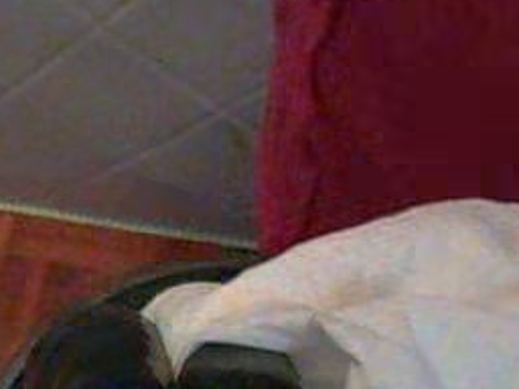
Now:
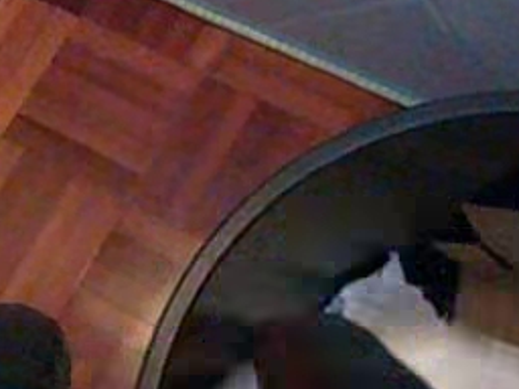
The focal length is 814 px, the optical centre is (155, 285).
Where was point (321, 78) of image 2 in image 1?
[94, 231]
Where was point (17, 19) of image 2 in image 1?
out of view
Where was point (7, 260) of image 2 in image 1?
out of view
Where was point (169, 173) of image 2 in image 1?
out of view
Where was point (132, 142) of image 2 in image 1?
out of view
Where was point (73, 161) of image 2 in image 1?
out of view
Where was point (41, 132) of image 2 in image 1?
out of view
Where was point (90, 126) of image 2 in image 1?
out of view
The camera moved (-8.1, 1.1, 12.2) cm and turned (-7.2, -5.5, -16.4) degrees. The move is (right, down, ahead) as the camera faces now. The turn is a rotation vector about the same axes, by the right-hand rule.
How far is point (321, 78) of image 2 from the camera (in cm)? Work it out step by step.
Same point in image 1: (94, 231)
Lens distortion: small
With the camera's turn undone = (94, 231) rotated by (7.2, 5.5, 16.4) degrees = (204, 124)
Shift in x = 204 - 321 = -117 px
Pixels from centre = 204 - 155 = 49 px
Depth = (focal length * move right - pixels from centre * move ahead) / shift = (814 * (-8.1) - 49 * 12.2) / (-117) = (-6593.4 - 597.8) / (-117) = -7191.2 / (-117) = 61.5 cm
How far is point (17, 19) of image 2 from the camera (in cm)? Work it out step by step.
Same point in image 1: out of view, so can't triangulate
Estimated depth ~ 67.1 cm
